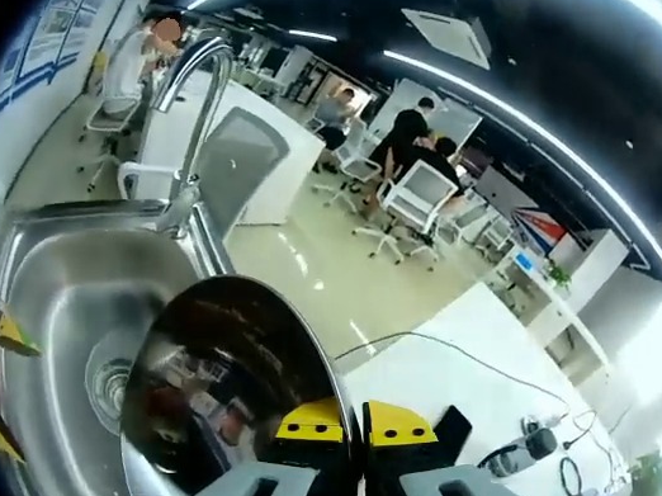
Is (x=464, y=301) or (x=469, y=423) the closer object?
(x=469, y=423)

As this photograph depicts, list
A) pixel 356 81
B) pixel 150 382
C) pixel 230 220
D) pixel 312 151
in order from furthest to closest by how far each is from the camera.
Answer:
pixel 356 81 → pixel 312 151 → pixel 230 220 → pixel 150 382

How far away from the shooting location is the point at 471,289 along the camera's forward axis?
3.188 feet

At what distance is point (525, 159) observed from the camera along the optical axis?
3611 millimetres

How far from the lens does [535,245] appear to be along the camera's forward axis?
3.896 meters

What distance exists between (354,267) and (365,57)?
14.336 feet

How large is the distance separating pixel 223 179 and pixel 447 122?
398.2cm

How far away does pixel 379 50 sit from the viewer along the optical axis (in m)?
3.754

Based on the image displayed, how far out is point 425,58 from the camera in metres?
3.175

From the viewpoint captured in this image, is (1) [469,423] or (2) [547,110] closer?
(1) [469,423]

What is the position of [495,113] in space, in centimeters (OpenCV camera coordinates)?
(253.2, -223.9, 332.7)

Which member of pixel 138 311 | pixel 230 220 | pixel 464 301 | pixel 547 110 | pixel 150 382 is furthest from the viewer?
pixel 547 110

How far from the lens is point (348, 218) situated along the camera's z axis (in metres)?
3.018

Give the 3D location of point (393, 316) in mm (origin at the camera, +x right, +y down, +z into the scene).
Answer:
(478, 526, 1976)

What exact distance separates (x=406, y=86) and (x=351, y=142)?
2.261 m

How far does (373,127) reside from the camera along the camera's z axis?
4410 millimetres

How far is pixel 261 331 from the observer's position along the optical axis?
148 mm

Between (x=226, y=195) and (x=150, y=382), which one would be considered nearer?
(x=150, y=382)

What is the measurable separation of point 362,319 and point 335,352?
1.306 ft

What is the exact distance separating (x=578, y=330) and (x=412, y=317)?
8.716ft

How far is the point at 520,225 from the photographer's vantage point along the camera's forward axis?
401.8cm

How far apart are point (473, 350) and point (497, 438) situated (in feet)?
0.888

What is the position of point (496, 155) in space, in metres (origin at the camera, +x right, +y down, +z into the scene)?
(2.881, -1.728, 3.935)
